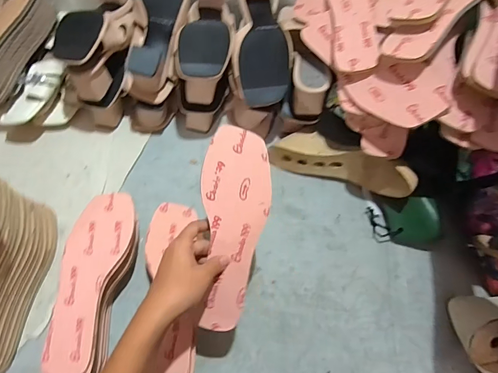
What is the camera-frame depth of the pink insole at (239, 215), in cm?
44.1
